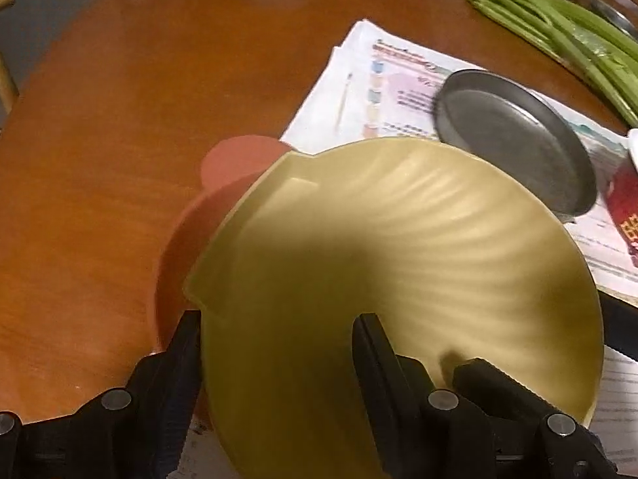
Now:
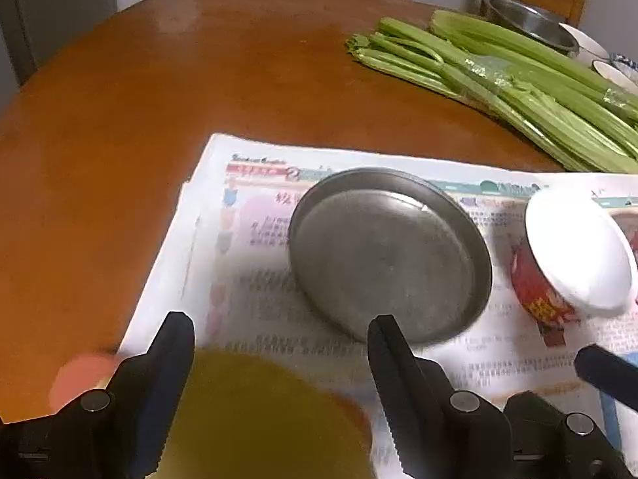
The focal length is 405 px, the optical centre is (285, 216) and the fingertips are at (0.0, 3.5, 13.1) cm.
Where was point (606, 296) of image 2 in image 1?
out of view
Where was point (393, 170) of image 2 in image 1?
[517, 86]
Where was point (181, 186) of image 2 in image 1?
[331, 48]
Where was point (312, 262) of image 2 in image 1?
[454, 130]
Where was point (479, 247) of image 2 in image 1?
[585, 165]
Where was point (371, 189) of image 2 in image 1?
[496, 96]
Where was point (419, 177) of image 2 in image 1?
[538, 98]
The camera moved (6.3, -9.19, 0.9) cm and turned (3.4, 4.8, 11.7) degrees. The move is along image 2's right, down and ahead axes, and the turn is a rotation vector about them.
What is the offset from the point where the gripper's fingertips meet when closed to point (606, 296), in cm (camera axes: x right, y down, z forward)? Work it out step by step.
Same point in image 1: out of view, so can't triangulate
Depth by eye ≈ 21.0 cm
Right of the camera ≈ 22.2 cm
Down from the camera ≈ 5.5 cm
From the fingertips = (right, down, depth) - fingertips = (22.2, 5.5, 21.0) - (0.0, 3.5, 13.1) = (22.2, 2.0, 7.9) cm
If I closed now, would that point be between the fingertips? no
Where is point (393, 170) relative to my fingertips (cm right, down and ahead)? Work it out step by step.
Same point in image 1: (517, 86)
Lens distortion: too large to triangulate
Depth by eye ≈ 29.6 cm
Right of the camera ≈ 8.1 cm
Down from the camera ≈ -3.4 cm
From the fingertips = (right, down, depth) - fingertips = (8.1, -3.4, 29.6) - (0.0, 3.5, 13.1) = (8.1, -6.9, 16.5) cm
If I closed now, would that point be between the fingertips? no
